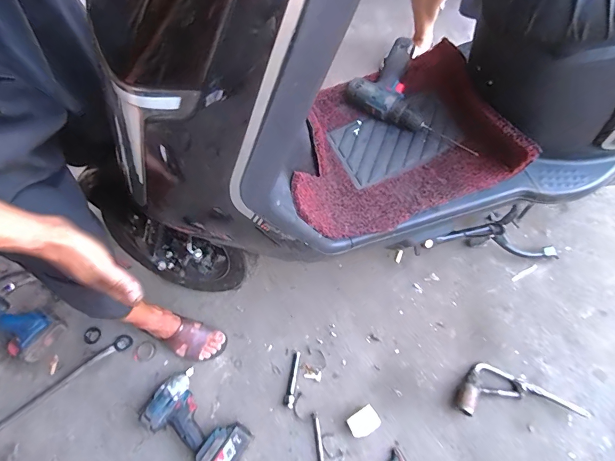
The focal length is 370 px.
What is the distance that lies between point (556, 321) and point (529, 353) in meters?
0.12

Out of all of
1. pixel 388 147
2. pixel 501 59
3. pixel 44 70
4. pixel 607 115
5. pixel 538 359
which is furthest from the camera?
pixel 538 359

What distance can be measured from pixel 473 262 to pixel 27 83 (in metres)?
1.03

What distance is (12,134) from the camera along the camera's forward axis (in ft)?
1.36

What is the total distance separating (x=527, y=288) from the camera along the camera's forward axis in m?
0.99

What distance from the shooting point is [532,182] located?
27.34 inches

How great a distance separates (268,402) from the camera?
2.865ft

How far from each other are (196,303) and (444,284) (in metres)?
0.68

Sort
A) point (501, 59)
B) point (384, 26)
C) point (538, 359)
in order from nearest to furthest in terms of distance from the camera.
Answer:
point (501, 59), point (538, 359), point (384, 26)

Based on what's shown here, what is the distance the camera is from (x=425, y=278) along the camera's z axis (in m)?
1.02

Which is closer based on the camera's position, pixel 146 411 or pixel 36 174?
pixel 36 174

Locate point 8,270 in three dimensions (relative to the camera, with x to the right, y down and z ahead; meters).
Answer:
(-0.780, 0.105, 0.954)

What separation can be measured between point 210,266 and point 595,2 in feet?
2.45

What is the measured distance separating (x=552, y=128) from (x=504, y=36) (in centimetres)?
17.8

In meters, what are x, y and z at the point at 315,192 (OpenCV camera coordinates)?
(0.014, -0.070, 0.679)

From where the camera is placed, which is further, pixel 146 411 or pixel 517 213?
pixel 517 213

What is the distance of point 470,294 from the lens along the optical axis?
0.99m

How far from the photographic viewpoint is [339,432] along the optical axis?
84.7 cm

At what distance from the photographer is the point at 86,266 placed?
411mm

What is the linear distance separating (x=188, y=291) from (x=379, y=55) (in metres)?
1.37

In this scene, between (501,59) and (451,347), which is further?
(451,347)

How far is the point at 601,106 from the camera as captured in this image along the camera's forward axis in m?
0.57

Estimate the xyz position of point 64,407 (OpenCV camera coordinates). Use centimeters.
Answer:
(-57.2, 41.7, 86.1)
